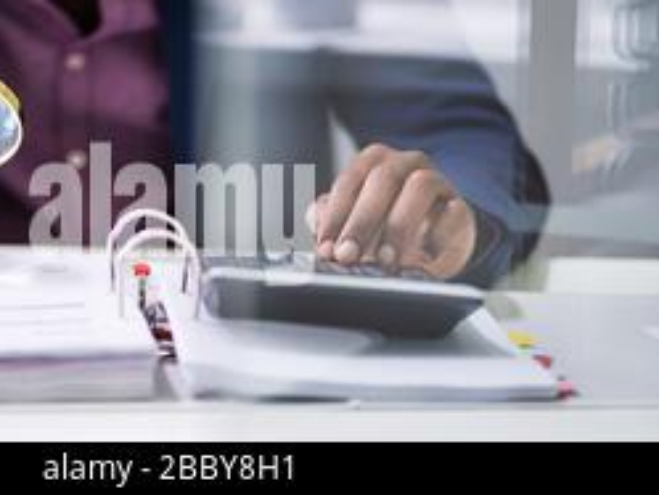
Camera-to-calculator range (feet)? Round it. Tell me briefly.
I'd say 4 feet.
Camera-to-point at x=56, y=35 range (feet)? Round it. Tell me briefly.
I'd say 6 feet.
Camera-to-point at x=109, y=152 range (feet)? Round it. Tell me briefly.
I'd say 6 feet.
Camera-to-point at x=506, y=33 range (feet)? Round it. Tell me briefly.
I'd say 6 feet.
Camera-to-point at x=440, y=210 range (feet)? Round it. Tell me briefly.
I'd say 5 feet.
